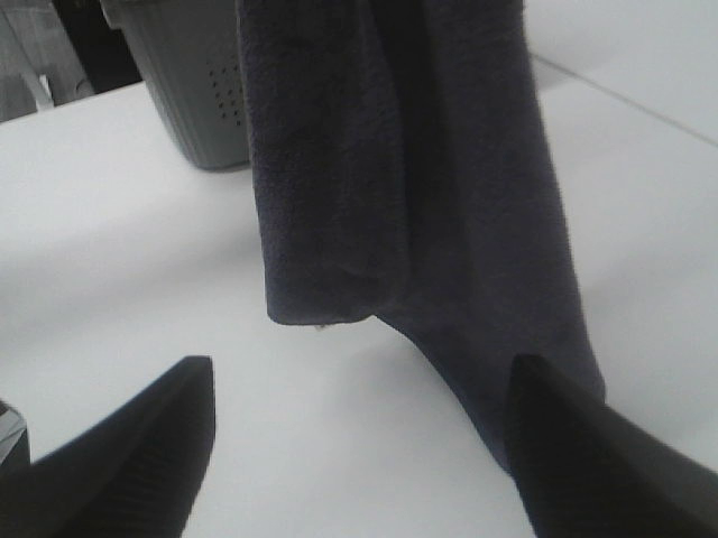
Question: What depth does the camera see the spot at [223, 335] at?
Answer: 32.0 cm

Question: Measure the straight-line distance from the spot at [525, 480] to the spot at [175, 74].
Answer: 31.6 cm

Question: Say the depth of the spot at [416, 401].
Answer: 28.5 cm

